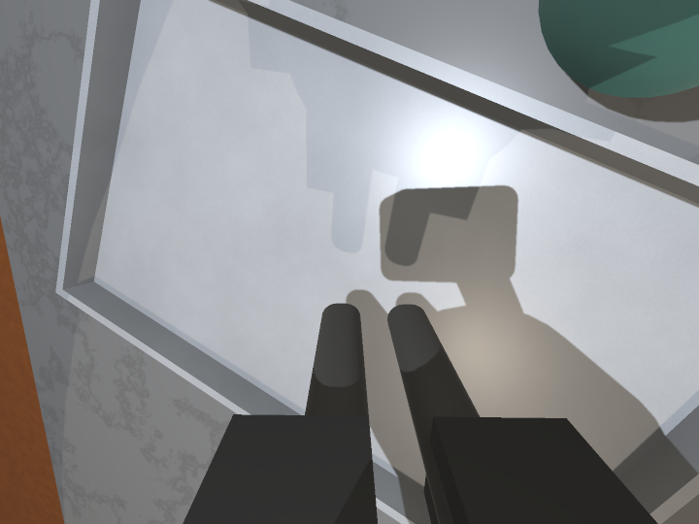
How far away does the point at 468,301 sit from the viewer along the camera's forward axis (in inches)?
5.16

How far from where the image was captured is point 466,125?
4.61 inches

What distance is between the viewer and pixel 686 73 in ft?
0.270

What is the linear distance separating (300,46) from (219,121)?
51mm

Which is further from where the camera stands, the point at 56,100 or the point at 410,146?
the point at 56,100

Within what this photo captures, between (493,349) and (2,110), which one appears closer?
(493,349)

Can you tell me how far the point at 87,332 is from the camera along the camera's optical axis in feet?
0.692

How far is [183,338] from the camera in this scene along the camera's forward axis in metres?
0.183

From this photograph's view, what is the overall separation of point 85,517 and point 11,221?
0.255 meters

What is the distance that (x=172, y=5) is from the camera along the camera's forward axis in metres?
0.140

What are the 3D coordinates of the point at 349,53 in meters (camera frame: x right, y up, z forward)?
(0.000, 0.081, 0.120)

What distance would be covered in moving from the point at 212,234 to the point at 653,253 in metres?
0.188

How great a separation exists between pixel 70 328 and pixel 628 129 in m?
0.326

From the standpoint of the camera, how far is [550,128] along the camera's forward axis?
0.098 metres

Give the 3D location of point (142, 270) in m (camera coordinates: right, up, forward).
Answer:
(-0.122, -0.005, 0.180)

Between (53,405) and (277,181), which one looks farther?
(53,405)

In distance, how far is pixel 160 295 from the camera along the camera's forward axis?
18.0 centimetres
